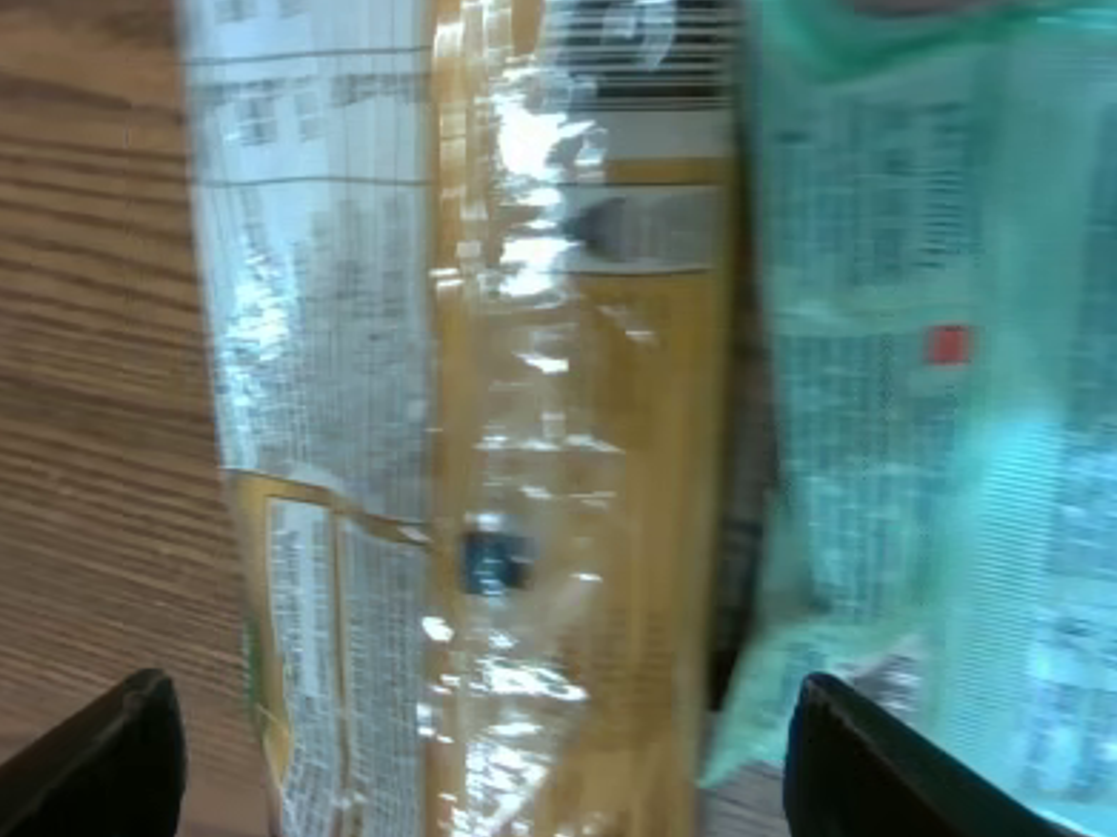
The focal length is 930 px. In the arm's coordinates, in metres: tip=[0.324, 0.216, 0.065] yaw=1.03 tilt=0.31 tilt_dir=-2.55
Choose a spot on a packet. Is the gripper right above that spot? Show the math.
Packet: pixel (1081, 169)
Going straight down, the gripper lands at: (557, 557)
Error right in the picture ≈ 0.063 m
Error up in the picture ≈ 0.053 m
Picture right, in the arm's axes = (cos(yaw), sin(yaw)) = (cos(1.03), sin(1.03)) = (0.515, 0.857)
Picture up, in the arm's axes = (-sin(yaw), cos(yaw)) = (-0.857, 0.515)
Move = error right * picture right + error up * picture up = 0.063 * (0.515, 0.857) + 0.053 * (-0.857, 0.515) = (-0.013, 0.081) m
New position = tip + move = (0.324, 0.216) + (-0.013, 0.081) = (0.311, 0.297) m
Distance to move = sqrt((-0.013)^2 + 0.081^2) = 0.082 m
Lined up (within 0.02 m)? 0.082 >= 0.02, so no
